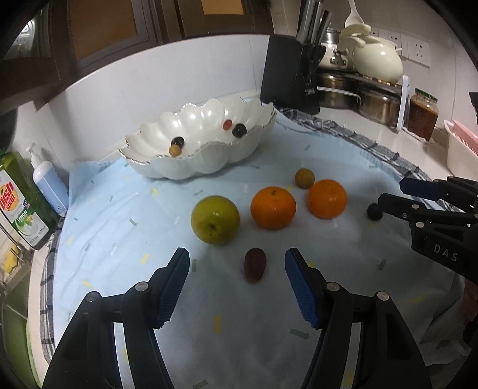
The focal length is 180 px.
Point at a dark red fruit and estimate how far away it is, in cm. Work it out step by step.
Pixel: (254, 268)
Endpoints: (255, 247), (255, 283)
Apparent size = 283 - 247 = 36 px
Actual size ~ 3.1 cm
Distance = focal length * actual size / apparent size = 180 * 3.1 / 36 = 15.5 cm
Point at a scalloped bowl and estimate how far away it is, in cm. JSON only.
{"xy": [208, 161], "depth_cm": 22.0}
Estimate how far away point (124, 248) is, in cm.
19.1
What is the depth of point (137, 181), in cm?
29.1
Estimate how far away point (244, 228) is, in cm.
19.0
